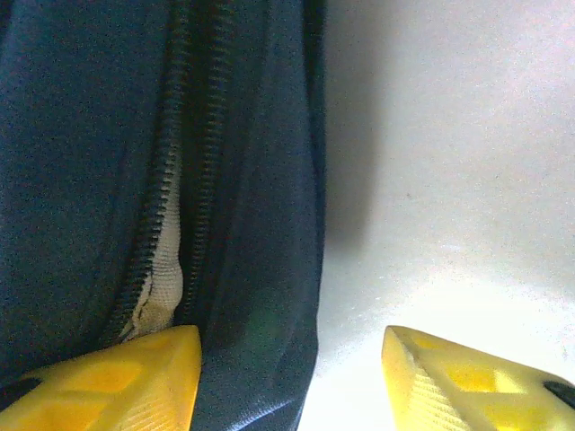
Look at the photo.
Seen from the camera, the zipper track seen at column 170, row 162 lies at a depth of eight centimetres.
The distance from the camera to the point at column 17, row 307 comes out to seven centimetres.
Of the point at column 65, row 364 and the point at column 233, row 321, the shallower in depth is the point at column 65, row 364.
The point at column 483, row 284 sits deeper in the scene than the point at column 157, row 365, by three centimetres.
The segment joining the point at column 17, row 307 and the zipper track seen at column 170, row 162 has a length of four centimetres.
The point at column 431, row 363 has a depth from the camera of seven centimetres.
